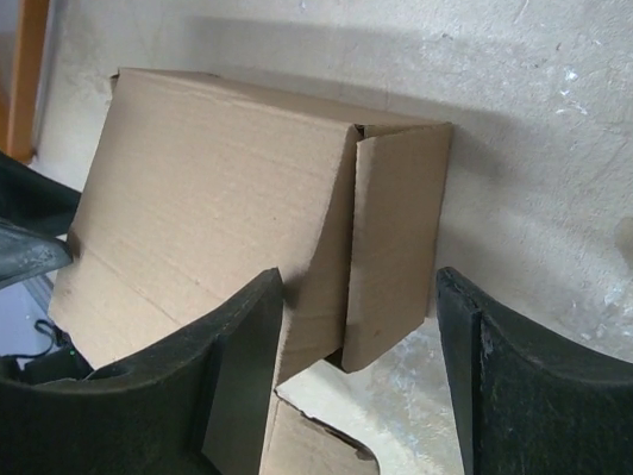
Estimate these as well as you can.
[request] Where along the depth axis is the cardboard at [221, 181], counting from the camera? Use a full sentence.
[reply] The camera sees the cardboard at [221, 181] at a depth of 176 mm.
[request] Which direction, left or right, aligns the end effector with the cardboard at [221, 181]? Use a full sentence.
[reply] Horizontally, the cardboard at [221, 181] is offset from the gripper to the left.
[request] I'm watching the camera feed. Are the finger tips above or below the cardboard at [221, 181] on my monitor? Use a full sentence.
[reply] In the picture, the finger tips are below the cardboard at [221, 181].
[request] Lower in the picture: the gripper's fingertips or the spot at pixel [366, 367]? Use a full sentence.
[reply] In the picture, the spot at pixel [366, 367] appears lower than the gripper's fingertips.
